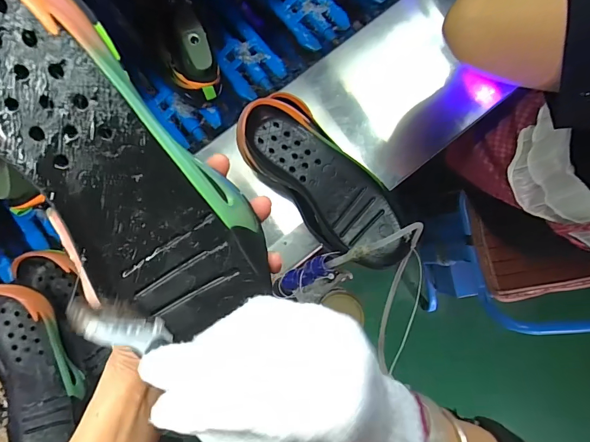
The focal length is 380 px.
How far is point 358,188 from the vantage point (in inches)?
20.19

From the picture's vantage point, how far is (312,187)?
1.648ft

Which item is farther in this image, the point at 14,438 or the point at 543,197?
the point at 543,197

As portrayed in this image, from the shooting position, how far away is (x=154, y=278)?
0.25 meters

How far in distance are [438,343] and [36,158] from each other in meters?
1.37

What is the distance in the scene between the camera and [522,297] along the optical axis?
0.81 metres

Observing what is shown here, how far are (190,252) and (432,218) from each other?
0.99 meters

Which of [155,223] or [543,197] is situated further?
[543,197]

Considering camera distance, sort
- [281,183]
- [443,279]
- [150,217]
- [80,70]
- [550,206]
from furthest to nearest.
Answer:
[443,279] > [550,206] > [281,183] > [150,217] > [80,70]

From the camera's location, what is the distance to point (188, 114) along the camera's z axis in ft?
2.10

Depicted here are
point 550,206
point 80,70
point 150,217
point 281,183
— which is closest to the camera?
point 80,70

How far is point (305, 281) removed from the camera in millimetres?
489

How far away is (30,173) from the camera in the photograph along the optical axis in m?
0.22

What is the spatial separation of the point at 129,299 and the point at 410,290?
1133mm

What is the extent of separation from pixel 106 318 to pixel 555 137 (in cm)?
60.5

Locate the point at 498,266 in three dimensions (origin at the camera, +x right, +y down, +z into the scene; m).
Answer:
(0.444, 0.099, 0.809)

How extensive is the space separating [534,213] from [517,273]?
0.25 m

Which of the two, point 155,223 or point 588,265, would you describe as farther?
point 588,265

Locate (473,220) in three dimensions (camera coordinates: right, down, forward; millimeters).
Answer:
(399, -2, 832)

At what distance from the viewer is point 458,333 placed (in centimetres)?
123.7

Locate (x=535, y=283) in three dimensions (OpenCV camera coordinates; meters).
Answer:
(0.518, 0.134, 0.794)

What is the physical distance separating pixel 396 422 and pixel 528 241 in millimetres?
725

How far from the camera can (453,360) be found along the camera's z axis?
1282 mm
